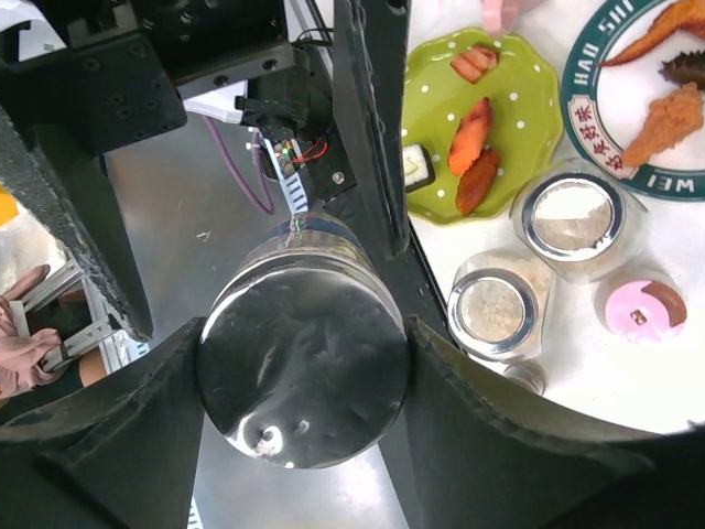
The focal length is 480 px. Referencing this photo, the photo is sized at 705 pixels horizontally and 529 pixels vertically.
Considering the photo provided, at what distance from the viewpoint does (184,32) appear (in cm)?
15.5

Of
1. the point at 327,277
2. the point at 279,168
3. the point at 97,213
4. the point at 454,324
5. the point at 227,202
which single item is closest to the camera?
the point at 327,277

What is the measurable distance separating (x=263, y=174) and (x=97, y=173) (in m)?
0.479

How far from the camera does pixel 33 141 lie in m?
0.124

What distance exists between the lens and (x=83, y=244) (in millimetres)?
138

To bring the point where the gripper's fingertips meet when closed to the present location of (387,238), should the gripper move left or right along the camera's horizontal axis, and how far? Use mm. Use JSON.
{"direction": "right", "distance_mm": 26}

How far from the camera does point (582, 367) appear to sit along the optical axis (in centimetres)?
45.8

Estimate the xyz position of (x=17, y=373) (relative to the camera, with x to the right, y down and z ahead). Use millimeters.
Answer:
(-618, 200, 817)

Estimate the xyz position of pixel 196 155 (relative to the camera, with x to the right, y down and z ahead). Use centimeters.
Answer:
(-23.1, -16.0, 68.6)

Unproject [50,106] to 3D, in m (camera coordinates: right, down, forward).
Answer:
(-0.093, -0.049, 0.139)

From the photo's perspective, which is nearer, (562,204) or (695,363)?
(562,204)

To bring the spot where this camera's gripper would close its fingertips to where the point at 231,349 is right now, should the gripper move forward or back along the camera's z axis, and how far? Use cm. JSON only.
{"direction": "back", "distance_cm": 2.5}

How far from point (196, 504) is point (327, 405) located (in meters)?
0.683

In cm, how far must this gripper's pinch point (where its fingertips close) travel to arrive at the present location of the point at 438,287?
38.9

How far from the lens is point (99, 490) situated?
6.3cm

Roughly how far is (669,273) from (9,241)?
8.661ft

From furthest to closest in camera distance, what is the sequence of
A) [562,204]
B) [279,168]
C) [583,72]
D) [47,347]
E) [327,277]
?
[47,347], [279,168], [583,72], [562,204], [327,277]

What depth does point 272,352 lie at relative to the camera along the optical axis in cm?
12.4

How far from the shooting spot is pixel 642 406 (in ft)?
1.433

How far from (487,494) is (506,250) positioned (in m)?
0.434

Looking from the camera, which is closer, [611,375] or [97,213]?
[97,213]

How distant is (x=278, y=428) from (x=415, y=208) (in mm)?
405

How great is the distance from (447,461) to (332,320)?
44 mm

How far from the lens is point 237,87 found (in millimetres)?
457

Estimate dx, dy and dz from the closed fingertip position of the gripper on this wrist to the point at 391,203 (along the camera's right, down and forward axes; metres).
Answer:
(0.027, -0.039, 0.012)

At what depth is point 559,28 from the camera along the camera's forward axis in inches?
18.20

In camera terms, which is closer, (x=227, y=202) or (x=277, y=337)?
(x=277, y=337)
